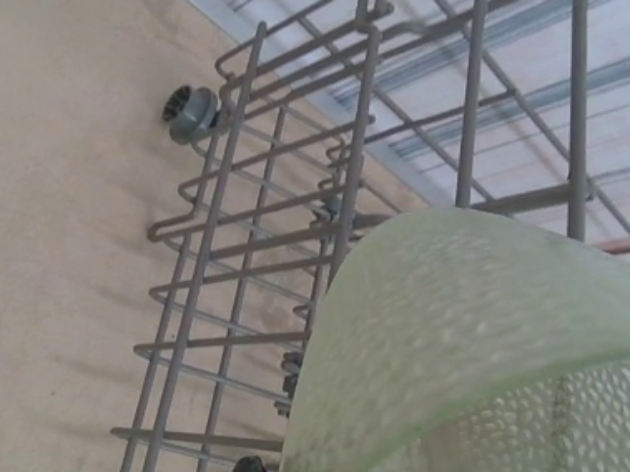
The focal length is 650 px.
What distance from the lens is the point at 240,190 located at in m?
0.424

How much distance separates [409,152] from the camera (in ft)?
2.004

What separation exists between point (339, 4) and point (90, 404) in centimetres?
32.1

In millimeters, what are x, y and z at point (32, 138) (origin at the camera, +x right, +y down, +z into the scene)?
(-144, -50, 322)

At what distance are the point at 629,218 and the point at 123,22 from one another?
52.6cm

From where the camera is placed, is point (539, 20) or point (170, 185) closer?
point (170, 185)

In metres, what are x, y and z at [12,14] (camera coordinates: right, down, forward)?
(-0.156, -0.115, 0.328)

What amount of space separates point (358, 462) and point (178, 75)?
36.5 cm

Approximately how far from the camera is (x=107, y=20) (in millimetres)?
372

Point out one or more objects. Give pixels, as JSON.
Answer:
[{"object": "yellowish-clear cup", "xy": [544, 417]}]

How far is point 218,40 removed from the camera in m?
0.439

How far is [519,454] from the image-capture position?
5.67 inches

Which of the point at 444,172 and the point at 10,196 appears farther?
the point at 444,172

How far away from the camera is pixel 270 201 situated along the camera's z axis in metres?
0.441

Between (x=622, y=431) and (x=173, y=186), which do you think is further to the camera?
(x=173, y=186)

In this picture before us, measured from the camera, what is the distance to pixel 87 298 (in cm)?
32.9

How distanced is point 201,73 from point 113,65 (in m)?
0.066

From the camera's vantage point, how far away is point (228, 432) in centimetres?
38.0
